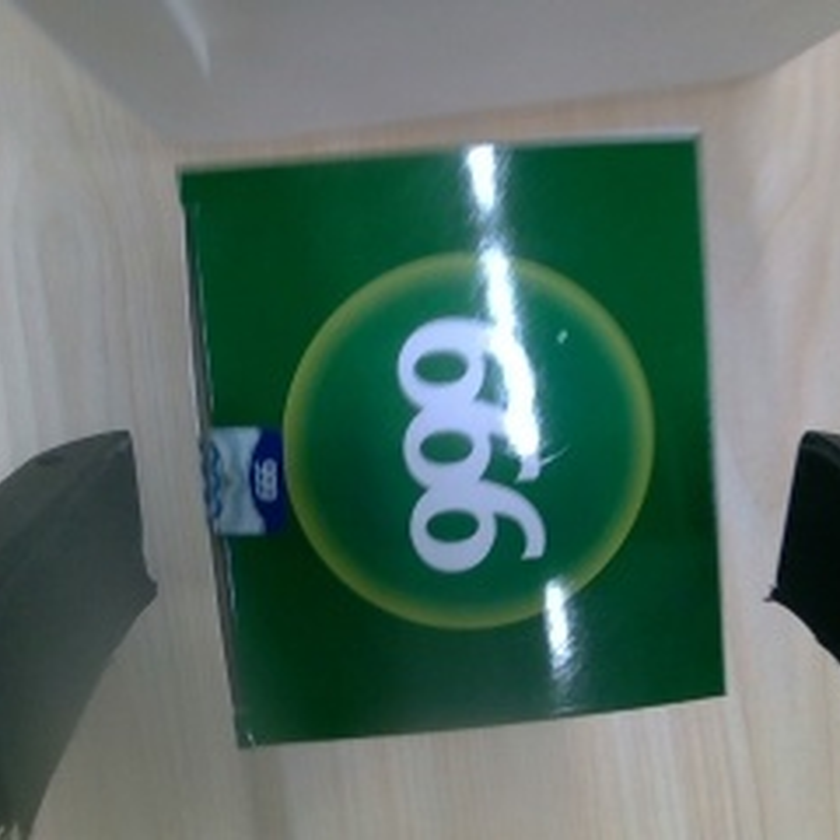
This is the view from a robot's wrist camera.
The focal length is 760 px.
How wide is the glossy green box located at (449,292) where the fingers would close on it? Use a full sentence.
To grasp the glossy green box located at (449,292), the gripper must open about 6 cm.

